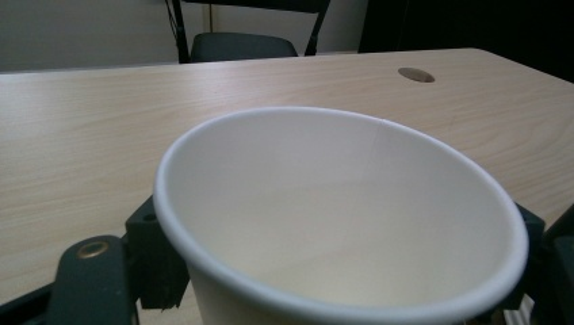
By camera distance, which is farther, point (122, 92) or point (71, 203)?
point (122, 92)

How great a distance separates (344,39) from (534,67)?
3.095 feet

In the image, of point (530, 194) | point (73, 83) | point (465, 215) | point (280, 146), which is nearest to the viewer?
point (465, 215)

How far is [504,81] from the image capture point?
0.41 m

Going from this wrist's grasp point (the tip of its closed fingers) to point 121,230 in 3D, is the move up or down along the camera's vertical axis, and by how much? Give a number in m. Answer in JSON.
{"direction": "down", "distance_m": 0.028}

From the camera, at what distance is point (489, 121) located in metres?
0.31

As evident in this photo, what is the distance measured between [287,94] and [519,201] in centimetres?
21.5

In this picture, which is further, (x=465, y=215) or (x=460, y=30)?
(x=460, y=30)

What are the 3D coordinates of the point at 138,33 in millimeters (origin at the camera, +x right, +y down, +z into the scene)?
(-616, -538, 1211)

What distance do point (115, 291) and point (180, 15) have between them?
971mm

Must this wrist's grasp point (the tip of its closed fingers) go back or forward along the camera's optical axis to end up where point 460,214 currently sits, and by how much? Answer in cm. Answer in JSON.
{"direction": "back", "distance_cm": 3.6}

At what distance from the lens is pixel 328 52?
1690mm

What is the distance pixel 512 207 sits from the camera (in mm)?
66

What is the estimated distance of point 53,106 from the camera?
238 mm

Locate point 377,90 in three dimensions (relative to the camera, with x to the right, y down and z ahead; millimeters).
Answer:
(103, -84, 338)

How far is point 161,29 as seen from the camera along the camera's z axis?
4.065ft

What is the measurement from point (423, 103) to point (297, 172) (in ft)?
0.91

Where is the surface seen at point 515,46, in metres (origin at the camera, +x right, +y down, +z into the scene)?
(0.787, -0.401, 1.007)

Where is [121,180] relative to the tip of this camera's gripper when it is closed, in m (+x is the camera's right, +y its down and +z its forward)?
(-0.113, 0.004, 0.068)

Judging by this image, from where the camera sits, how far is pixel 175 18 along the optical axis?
86.2 centimetres

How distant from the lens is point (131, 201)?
17.0 centimetres

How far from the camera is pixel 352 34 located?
1.68 metres

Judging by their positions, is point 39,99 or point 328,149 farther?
point 39,99

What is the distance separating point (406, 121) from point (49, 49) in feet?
4.51

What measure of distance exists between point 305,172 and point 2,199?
0.17 m

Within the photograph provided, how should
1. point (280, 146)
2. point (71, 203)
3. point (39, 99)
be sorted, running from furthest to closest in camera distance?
point (39, 99)
point (71, 203)
point (280, 146)

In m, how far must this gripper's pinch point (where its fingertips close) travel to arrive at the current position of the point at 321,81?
0.25
